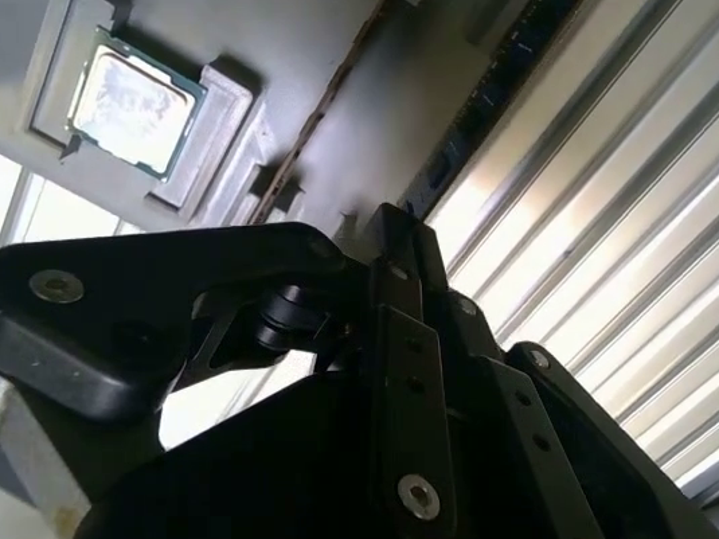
**How far are the surface at (387, 398) and the surface at (453, 261) from each other? Give it in cm.**
14.7 cm.

**How far away from the viewer does the surface at (387, 398) sit? Give it in cm.**
7.5 cm.

**Using depth, how far is the surface at (10, 237) from the surface at (237, 108)? Give it in cm.**
12.0 cm.

**ok so the surface at (444, 117) and the surface at (453, 261), which one is further away from the camera in this shot**
The surface at (453, 261).

**Who's farther from the camera here, the surface at (237, 108) or the surface at (311, 433)?**
The surface at (237, 108).

**Under 4 cm from the camera, the surface at (495, 368)? Yes or no?**
No.

